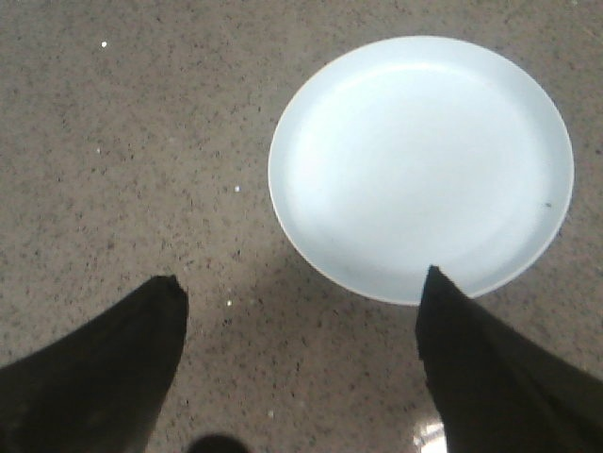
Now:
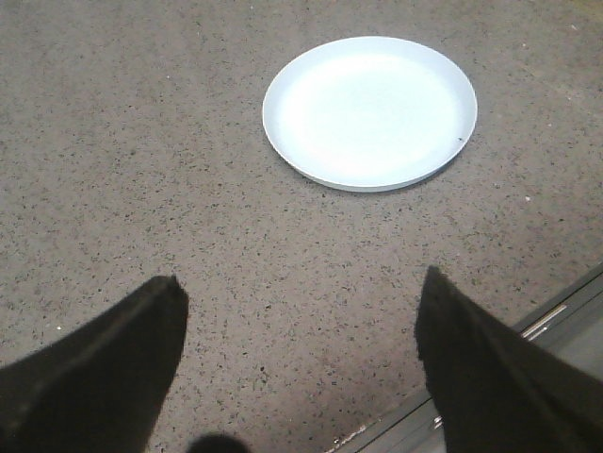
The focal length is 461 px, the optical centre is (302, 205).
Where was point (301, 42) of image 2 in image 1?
[306, 36]
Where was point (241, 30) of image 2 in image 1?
[221, 20]
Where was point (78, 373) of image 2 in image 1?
on the gripper
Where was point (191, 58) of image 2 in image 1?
[161, 76]
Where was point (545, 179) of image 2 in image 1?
out of view
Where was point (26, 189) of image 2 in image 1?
out of view
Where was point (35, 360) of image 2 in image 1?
on the gripper
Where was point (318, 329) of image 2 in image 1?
out of view
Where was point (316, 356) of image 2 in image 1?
out of view
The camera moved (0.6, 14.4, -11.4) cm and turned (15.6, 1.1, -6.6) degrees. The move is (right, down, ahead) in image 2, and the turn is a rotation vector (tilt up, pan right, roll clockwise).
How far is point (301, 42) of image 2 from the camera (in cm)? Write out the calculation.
In image 1: (306, 36)
Lens distortion: small
Corrected for the turn = (306, 36) rotated by (-15.6, -1.1, 6.6) degrees = (308, 169)
Shift in y = 169 - 42 = 127 px
Pixels from centre = 169 - 205 = -36 px
Depth = (focal length * move down - pixels from centre * move ahead) / shift = (461 * 14.4 - (-36) * (-11.4)) / 127 = (6638.4 - 410.4) / 127 = 6228 / 127 = 49.0 cm
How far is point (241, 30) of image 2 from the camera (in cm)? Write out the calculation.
In image 1: (221, 20)
Lens distortion: small
Corrected for the turn = (221, 20) rotated by (-15.6, -1.1, 6.6) degrees = (231, 146)
Shift in y = 146 - 30 = 116 px
Pixels from centre = 146 - 205 = -59 px
Depth = (focal length * move down - pixels from centre * move ahead) / shift = (461 * 14.4 - (-59) * (-11.4)) / 116 = (6638.4 - 672.6) / 116 = 5965.8 / 116 = 51.4 cm
